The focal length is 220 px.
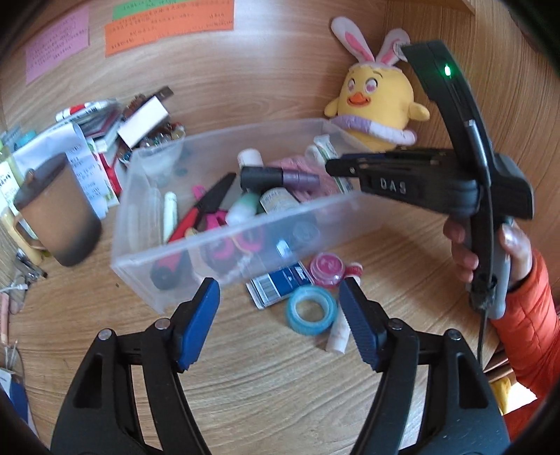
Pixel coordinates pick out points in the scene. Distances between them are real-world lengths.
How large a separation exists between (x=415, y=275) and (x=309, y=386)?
155mm

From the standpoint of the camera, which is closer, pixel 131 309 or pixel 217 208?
pixel 131 309

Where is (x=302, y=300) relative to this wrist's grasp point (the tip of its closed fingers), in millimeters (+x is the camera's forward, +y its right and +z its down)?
(40, 20, 27)

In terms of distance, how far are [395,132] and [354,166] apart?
0.181m

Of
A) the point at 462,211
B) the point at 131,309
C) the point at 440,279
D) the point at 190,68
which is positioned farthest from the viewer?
the point at 190,68

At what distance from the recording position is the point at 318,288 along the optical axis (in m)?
0.166

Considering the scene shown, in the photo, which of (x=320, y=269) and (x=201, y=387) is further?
(x=320, y=269)

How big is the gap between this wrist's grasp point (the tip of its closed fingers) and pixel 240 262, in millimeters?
39

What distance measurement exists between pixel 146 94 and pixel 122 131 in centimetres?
9.0

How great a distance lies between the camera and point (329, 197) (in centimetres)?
15.1

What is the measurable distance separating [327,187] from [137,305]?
23.1 cm

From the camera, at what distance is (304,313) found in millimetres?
166

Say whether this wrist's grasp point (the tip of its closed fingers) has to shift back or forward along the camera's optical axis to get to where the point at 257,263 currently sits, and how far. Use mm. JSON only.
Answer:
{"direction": "forward", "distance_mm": 39}

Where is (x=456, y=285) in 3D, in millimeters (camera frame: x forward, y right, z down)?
(179, 205, 69)

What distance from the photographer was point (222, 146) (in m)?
0.242

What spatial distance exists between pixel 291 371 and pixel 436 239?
0.777 ft

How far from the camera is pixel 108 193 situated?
22.7 centimetres

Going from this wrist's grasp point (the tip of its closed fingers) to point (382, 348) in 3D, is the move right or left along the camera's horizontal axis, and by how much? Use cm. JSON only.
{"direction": "right", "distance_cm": 3.5}

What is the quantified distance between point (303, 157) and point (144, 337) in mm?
268

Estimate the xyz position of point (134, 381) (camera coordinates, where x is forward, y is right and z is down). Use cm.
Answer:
(10.8, -11.7, 12.6)

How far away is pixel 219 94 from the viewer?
0.304 m

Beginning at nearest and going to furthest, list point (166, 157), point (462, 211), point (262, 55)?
point (462, 211) → point (166, 157) → point (262, 55)

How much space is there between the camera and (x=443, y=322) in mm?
151

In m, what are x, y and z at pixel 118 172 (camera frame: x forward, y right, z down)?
(0.229, -0.223, -0.073)

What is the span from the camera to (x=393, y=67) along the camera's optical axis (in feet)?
0.852

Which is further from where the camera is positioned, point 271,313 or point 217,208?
point 217,208

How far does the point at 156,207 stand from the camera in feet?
0.734
